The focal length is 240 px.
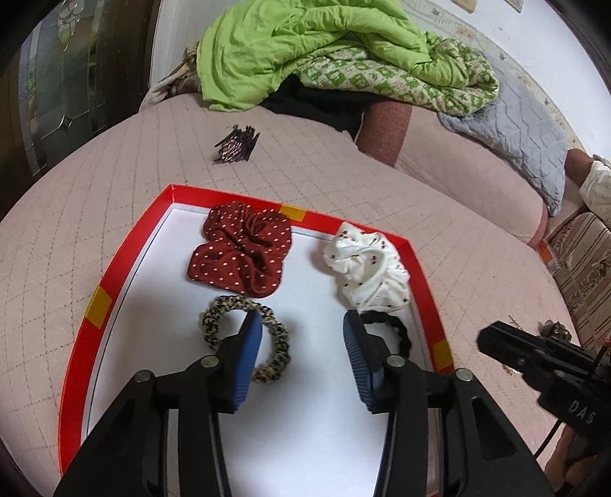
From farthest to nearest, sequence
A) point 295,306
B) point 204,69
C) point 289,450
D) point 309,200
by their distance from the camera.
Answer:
point 204,69
point 309,200
point 295,306
point 289,450

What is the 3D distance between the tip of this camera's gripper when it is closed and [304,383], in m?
0.049

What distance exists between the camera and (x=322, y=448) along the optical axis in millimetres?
109

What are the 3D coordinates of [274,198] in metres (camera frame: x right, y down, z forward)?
(-0.034, -0.067, 0.271)

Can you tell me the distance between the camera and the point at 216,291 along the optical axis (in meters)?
0.162

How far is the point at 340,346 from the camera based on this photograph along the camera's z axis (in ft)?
0.539

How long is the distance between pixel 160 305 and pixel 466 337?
30.7cm

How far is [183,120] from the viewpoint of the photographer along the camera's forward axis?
1.193 feet

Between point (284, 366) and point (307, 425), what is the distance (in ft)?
0.139

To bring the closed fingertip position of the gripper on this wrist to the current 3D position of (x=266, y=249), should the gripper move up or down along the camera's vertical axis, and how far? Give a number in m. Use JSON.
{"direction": "up", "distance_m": 0.039}

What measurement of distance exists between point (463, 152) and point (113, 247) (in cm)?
71.5

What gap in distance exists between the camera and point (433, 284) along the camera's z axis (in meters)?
0.254

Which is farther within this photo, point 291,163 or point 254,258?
point 291,163

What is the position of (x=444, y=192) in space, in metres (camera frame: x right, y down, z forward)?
(0.380, -0.172, 0.533)

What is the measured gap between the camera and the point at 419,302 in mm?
205

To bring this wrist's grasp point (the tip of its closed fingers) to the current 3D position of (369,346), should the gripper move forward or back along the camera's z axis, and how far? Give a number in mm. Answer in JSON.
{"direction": "back", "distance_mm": 45}

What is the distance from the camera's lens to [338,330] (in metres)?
0.173

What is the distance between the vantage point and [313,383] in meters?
0.139

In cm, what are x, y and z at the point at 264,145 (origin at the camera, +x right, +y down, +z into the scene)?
(-6.6, -18.7, 36.4)

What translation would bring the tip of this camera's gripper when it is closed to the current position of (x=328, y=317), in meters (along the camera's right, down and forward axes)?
(0.020, 0.013, 0.048)

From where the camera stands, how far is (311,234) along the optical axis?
235 mm

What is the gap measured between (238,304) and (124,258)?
95mm

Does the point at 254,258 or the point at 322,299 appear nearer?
the point at 254,258

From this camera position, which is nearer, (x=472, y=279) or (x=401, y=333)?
(x=401, y=333)

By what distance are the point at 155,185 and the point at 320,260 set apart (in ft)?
0.701

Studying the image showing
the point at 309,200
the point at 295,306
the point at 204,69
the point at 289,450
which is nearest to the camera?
the point at 289,450

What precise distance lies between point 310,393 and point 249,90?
0.535 meters
